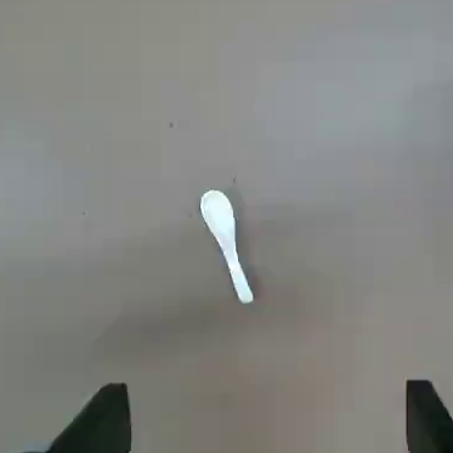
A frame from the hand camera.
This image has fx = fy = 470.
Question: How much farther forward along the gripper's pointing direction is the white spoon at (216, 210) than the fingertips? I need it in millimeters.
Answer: 409 millimeters forward.

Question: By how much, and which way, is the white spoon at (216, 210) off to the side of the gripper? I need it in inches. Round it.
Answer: Around 4 inches left.

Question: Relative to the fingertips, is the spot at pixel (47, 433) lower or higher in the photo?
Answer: In the photo, the spot at pixel (47, 433) appears lower than the fingertips.

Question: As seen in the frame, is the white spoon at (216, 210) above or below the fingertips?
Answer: The white spoon at (216, 210) appears above the fingertips in the frame.

